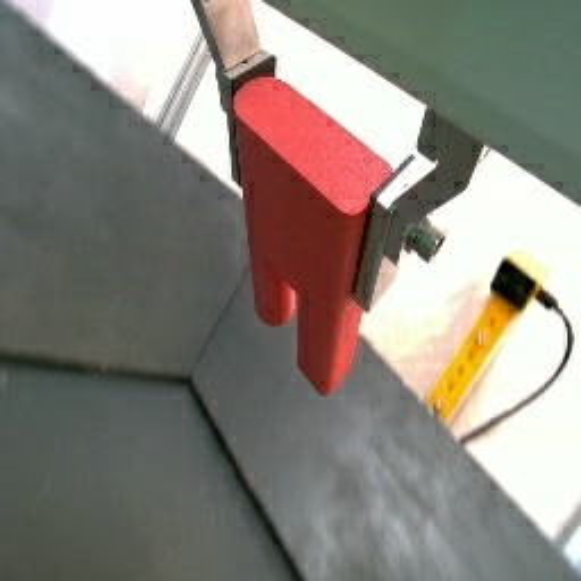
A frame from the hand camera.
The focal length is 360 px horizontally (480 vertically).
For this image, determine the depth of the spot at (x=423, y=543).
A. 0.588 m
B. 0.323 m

B

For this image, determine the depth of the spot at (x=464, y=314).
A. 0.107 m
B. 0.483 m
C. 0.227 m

B

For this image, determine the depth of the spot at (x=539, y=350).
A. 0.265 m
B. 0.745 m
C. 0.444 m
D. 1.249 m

C

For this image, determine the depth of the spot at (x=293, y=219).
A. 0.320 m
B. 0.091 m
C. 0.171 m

C

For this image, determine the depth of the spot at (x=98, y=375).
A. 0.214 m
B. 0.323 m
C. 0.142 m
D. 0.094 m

B

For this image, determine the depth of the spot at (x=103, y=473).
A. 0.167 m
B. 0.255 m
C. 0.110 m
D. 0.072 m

B

